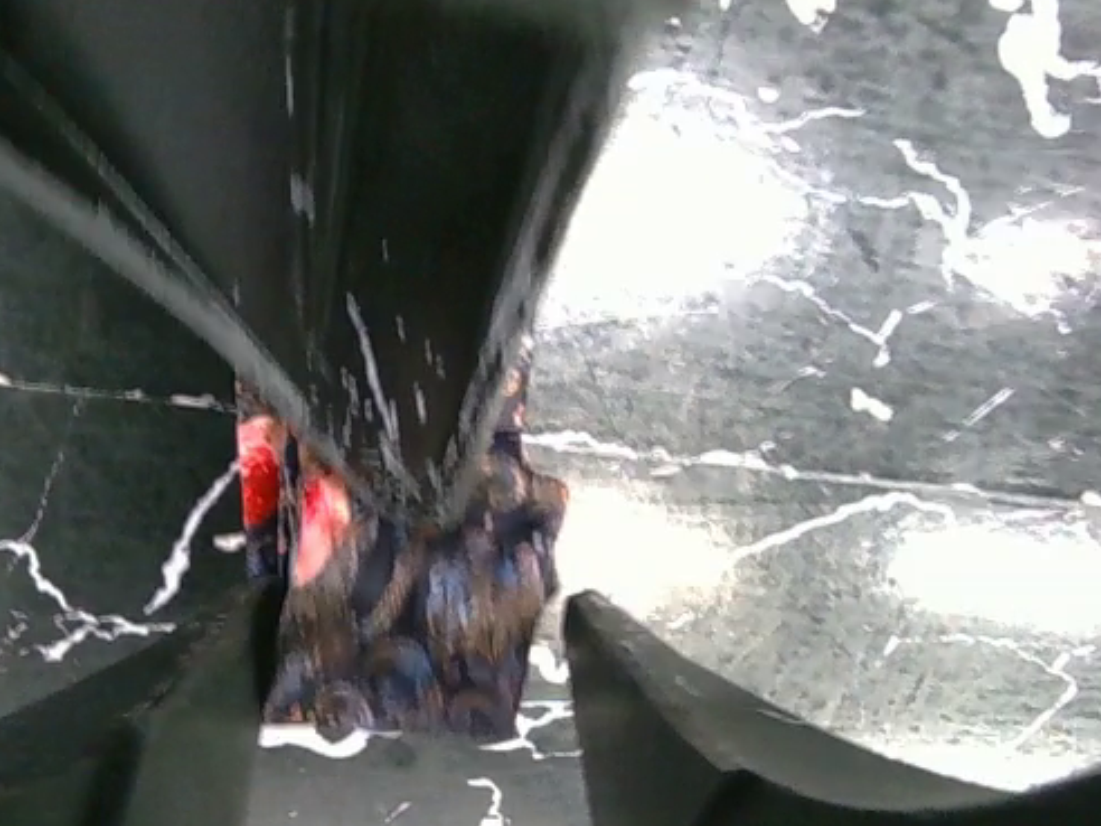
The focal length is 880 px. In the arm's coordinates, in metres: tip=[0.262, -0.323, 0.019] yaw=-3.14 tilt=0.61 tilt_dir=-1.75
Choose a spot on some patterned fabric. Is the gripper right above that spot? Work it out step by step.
Patterned fabric: at (410, 623)
Going straight down, the gripper lands at: (415, 609)
Gap right in the picture: about -0.003 m
Gap up in the picture: about 0.008 m
Picture right, in the arm's axes = (cos(yaw), sin(yaw)) = (cos(-3.14), sin(-3.14)) = (-1.000, -0.002)
Picture up, in the arm's axes = (-sin(yaw), cos(yaw)) = (0.002, -1.000)
Move = gap right * picture right + gap up * picture up = -0.003 * (-1.000, -0.002) + 0.008 * (0.002, -1.000) = (0.003, -0.008) m
New position = tip + move = (0.262, -0.323) + (0.003, -0.008) = (0.265, -0.331) m
Distance to move = sqrt(0.003^2 + (-0.008)^2) = 0.009 m
Lined up (within 0.02 m)? 0.009 < 0.02, so yes
